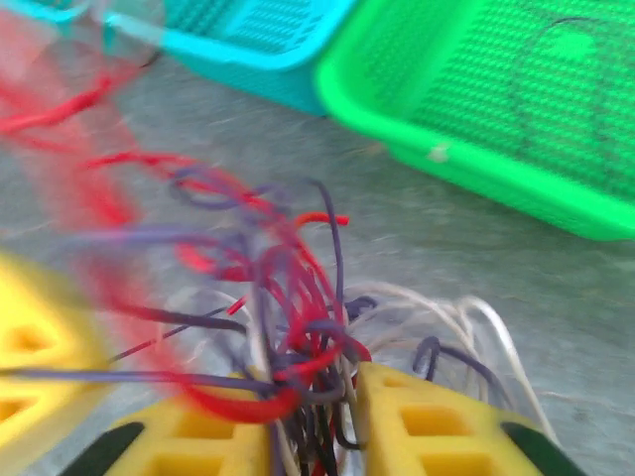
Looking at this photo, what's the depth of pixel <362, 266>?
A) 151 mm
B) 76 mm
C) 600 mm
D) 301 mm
D
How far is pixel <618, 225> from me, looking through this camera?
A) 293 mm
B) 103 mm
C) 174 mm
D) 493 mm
C
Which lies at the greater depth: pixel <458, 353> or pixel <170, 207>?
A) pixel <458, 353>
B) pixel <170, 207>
B
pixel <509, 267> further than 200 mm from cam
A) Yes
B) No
A
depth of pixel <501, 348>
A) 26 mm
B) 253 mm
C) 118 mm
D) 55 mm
B
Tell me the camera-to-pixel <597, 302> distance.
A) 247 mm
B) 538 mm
A
